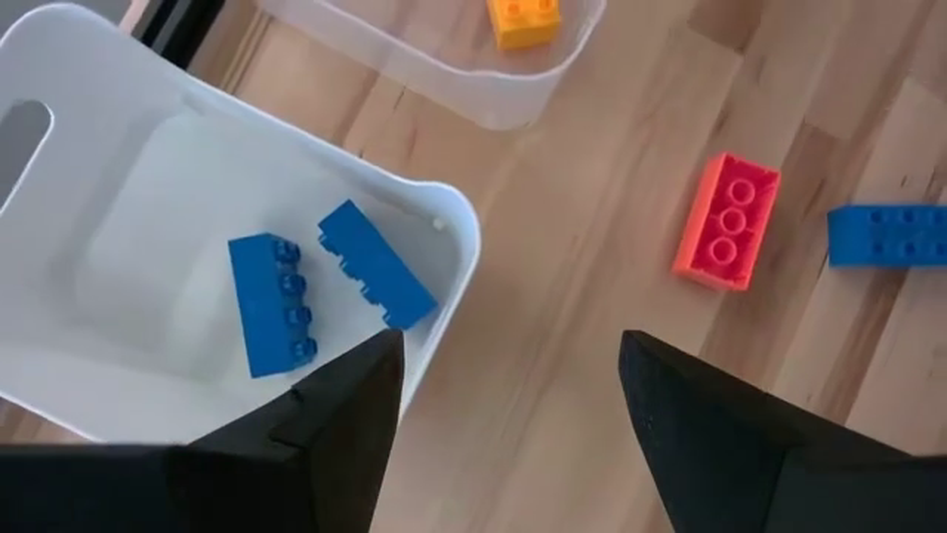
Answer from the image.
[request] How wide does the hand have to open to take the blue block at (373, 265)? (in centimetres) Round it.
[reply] Approximately 2 cm.
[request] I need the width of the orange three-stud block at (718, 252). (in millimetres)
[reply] I'd put it at 36 mm.
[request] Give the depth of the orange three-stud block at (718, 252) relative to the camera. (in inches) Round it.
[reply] The depth is 10 in.
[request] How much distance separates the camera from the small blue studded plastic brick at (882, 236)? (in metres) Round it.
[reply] It's 0.24 m away.
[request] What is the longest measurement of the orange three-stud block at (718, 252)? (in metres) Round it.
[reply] About 0.07 m, I think.
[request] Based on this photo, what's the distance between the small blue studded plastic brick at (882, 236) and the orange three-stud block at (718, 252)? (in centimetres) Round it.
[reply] They're about 8 cm apart.
